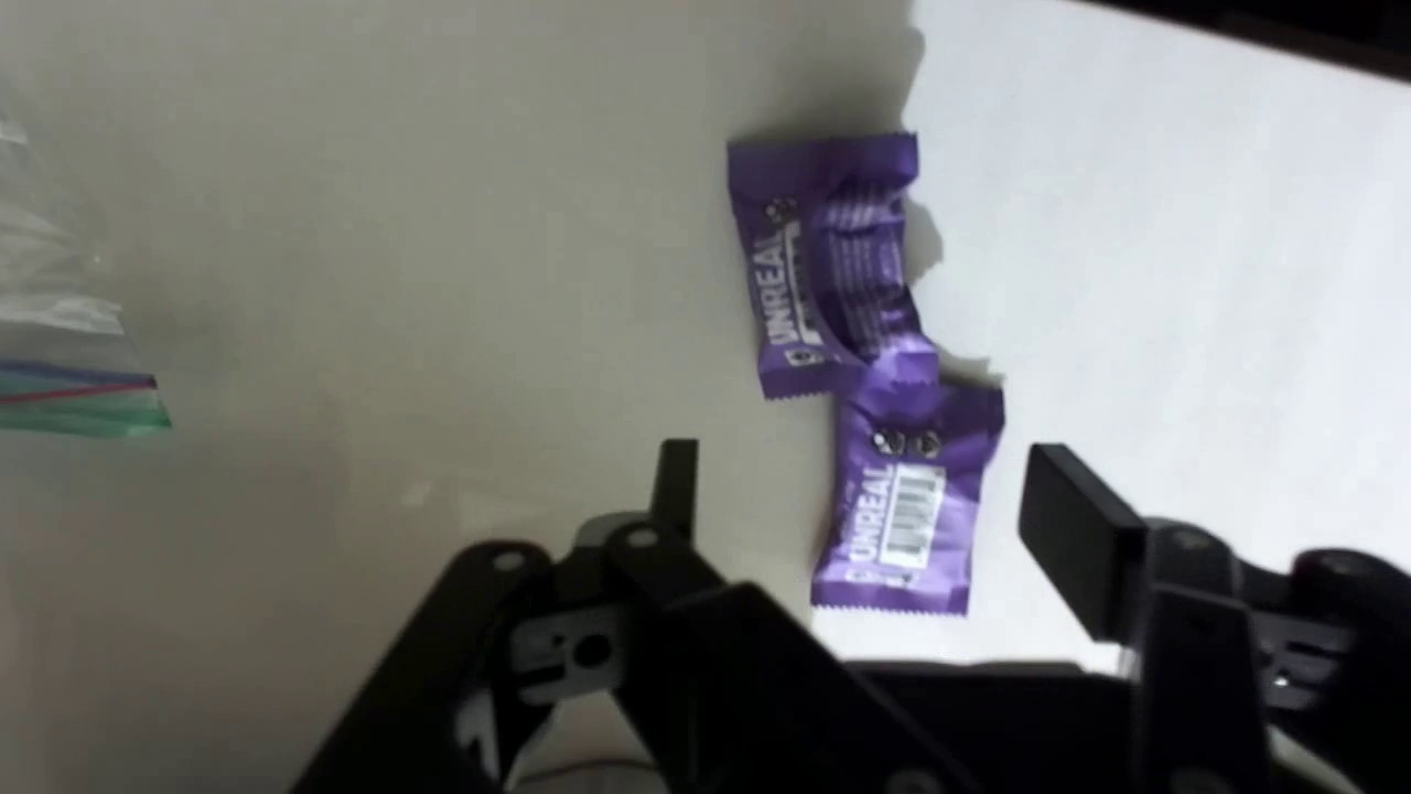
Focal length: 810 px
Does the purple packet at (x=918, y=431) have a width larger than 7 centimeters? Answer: no
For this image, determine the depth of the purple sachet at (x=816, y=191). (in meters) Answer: 0.201 meters
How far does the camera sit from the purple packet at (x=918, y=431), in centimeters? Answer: 22.1 centimeters
